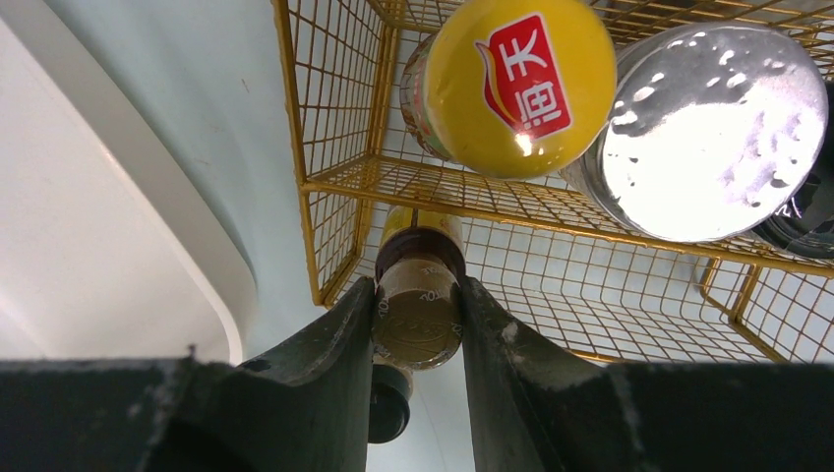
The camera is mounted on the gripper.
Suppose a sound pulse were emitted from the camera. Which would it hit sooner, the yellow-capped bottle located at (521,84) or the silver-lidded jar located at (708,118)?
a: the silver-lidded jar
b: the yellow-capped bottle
b
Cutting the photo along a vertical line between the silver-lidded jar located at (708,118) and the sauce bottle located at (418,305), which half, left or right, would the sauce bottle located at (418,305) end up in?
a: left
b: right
a
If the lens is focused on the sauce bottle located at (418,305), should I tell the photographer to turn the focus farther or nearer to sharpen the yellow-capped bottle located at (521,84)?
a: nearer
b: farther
a
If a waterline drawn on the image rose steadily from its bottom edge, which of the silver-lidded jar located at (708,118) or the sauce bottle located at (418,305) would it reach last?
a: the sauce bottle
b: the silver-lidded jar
b
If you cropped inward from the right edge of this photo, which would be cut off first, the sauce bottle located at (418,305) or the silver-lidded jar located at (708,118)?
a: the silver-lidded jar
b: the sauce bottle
a
